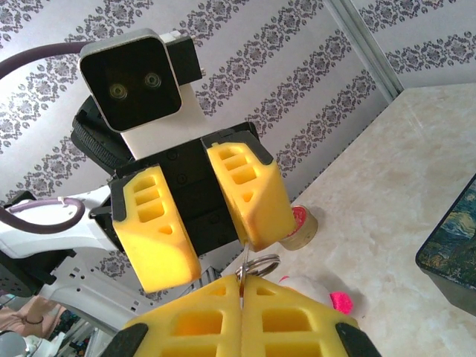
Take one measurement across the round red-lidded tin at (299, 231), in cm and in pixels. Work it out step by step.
Actual size ≈ 9.3 cm
Edge pixels: (293, 250), (308, 209)
Size in the image = √((308 − 293)² + (250 − 209)²) = 44 px
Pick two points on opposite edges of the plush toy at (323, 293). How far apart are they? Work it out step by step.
Actual size ≈ 11.0 cm
Edge pixels: (284, 276), (352, 306)
Size in the image = √((352 − 284)² + (306 − 276)²) = 74 px
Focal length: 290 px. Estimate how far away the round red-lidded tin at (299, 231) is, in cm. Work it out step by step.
Distance from the camera = focal length × actual size ÷ size in the image = 290 × 9.3 ÷ 44 = 61.3 cm
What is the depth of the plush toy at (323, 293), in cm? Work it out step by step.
Distance from the camera = focal length × actual size ÷ size in the image = 290 × 11.0 ÷ 74 = 43.1 cm
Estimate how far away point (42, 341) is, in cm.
121.8
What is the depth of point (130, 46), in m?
0.143
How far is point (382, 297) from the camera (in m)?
0.422
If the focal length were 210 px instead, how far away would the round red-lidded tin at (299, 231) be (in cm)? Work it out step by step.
Distance from the camera = focal length × actual size ÷ size in the image = 210 × 9.3 ÷ 44 = 44.4 cm
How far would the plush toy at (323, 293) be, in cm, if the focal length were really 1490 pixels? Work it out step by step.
Distance from the camera = focal length × actual size ÷ size in the image = 1490 × 11.0 ÷ 74 = 221.5 cm
